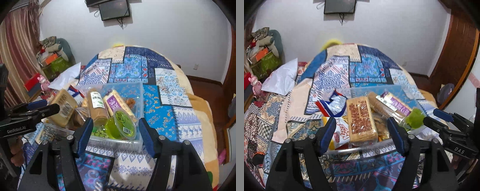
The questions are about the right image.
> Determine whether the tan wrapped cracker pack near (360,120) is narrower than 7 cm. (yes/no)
Yes
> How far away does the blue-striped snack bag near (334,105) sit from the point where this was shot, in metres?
Roughly 0.182 m
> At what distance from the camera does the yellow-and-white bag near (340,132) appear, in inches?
Roughly 5.8 in
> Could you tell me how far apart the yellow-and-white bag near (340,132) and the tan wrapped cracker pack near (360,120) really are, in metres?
Roughly 0.054 m
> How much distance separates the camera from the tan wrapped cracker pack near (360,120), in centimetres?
Roughly 12.4 cm
